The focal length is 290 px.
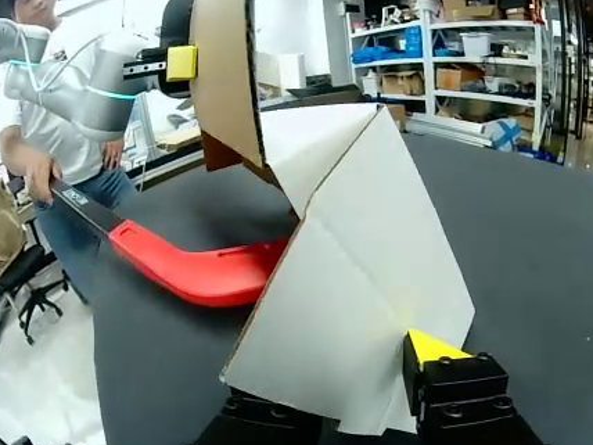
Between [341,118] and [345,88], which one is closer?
[341,118]

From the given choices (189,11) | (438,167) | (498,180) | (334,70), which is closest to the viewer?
(189,11)

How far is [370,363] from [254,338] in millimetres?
46

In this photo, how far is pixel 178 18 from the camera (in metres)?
0.209

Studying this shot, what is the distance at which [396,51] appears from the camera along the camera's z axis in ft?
8.768

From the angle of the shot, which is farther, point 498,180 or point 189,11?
point 498,180

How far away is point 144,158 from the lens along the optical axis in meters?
1.261

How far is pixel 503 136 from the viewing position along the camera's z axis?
181.2 centimetres

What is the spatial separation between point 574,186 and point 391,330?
0.438 metres

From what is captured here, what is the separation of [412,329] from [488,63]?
2.988 meters

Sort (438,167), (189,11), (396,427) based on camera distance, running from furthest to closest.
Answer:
1. (438,167)
2. (189,11)
3. (396,427)

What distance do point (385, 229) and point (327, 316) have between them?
37 millimetres

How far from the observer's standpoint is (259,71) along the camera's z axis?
3.076 meters

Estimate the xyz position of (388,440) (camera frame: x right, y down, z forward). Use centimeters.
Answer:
(4.0, 11.4, 11.6)

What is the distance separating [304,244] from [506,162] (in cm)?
50.2

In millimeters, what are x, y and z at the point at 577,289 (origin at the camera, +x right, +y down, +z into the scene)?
(222, 58, 149)

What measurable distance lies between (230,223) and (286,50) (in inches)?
138.70

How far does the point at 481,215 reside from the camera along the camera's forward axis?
0.922ft

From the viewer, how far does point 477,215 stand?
0.283 meters

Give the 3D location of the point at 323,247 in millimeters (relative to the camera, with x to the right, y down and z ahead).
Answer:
(7, 7, 81)

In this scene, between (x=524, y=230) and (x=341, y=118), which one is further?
(x=524, y=230)

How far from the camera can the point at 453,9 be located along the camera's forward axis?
1827 mm

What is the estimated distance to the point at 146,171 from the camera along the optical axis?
4.002ft
